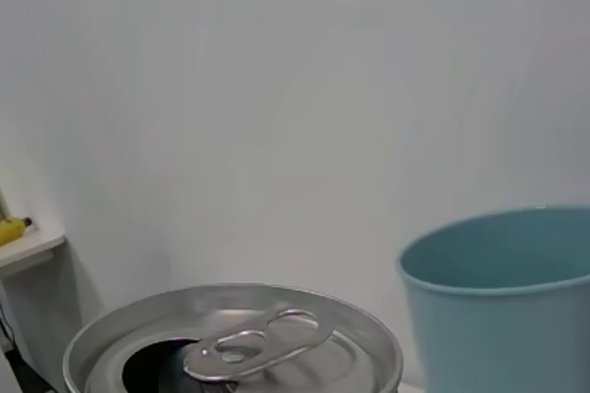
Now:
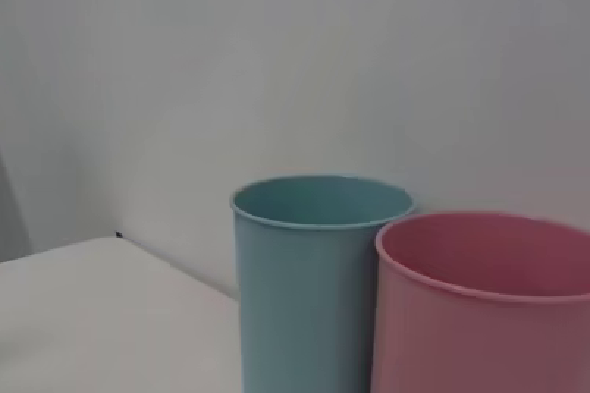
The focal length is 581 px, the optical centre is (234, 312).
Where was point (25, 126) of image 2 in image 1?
[103, 229]
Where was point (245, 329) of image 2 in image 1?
out of view
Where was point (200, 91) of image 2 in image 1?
[295, 151]
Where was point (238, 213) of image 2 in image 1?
[415, 284]
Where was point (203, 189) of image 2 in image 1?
[316, 257]
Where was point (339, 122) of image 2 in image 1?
[491, 145]
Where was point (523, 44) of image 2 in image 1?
out of view
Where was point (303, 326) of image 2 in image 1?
out of view
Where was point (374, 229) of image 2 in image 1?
out of view
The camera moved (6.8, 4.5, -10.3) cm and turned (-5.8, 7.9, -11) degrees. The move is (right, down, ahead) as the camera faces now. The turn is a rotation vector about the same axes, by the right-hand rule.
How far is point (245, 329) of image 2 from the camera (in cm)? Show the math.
Match in image 1: out of view, so can't triangulate
Estimated depth ≈ 54.8 cm
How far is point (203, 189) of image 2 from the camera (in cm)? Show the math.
Match in image 1: (316, 257)
Lens distortion: small
With the camera's turn undone = (316, 257) rotated by (5.8, -7.9, 11) degrees = (251, 207)
Disparity in x = 251 − 203 = 48 px
Pixels from centre = 251 − 234 = 17 px
Depth = (focal length × move right − pixels from centre × move ahead) / disparity = (581 × 6.8 − 17 × (-10.3)) / 48 = (3950.8 − (-175.1)) / 48 = 4125.9 / 48 = 86.0 cm
